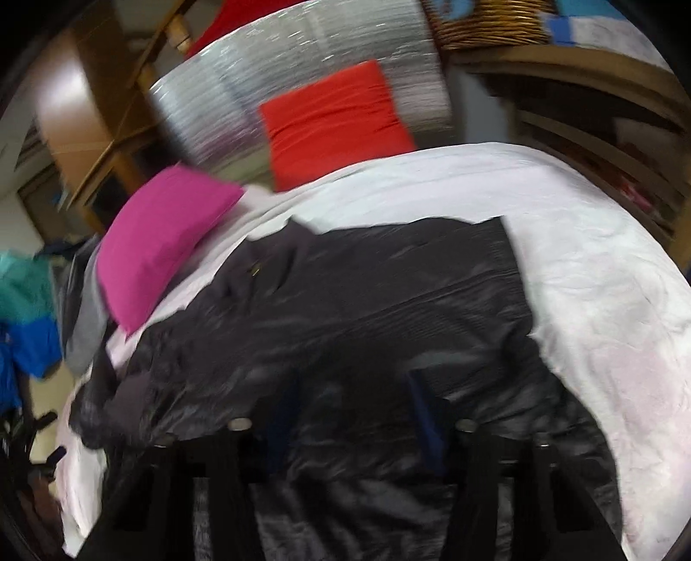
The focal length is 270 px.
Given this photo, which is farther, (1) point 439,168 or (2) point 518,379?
(1) point 439,168

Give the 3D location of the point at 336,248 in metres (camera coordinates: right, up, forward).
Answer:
(-0.014, 0.059, 0.284)

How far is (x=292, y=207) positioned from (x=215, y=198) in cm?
14.7

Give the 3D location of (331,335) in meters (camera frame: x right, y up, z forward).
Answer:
(-0.014, -0.026, 0.207)

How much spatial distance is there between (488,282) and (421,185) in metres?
0.265

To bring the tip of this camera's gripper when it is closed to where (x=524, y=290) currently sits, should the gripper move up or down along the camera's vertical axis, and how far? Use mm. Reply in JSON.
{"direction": "up", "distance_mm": 46}

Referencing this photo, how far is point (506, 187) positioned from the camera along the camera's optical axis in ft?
1.072

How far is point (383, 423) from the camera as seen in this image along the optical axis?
146 millimetres

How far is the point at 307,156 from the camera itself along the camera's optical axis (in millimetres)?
614

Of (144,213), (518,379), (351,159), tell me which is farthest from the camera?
(351,159)

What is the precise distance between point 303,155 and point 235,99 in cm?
40.4

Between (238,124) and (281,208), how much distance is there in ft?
1.865

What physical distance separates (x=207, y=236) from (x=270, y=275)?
0.289 meters

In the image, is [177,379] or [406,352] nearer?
[406,352]

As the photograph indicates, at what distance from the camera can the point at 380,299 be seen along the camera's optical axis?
0.700ft

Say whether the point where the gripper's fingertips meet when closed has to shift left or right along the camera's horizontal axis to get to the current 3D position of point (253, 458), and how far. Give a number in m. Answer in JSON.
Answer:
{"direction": "left", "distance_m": 0.031}

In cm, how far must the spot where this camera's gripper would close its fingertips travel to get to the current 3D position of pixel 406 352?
5.8

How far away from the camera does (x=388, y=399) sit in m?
0.156

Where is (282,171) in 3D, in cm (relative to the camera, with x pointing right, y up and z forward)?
(-18.3, 35.4, 63.9)

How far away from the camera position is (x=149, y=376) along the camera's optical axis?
0.846ft

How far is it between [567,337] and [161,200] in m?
0.666

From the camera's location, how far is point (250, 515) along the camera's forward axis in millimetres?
43

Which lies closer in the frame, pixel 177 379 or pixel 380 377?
pixel 380 377

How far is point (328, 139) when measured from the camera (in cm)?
60.2

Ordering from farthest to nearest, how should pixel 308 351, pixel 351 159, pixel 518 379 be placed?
1. pixel 351 159
2. pixel 308 351
3. pixel 518 379

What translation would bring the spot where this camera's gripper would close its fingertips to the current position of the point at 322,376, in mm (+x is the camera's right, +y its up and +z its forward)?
(-21, -17, 55)

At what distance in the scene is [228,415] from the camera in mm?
183
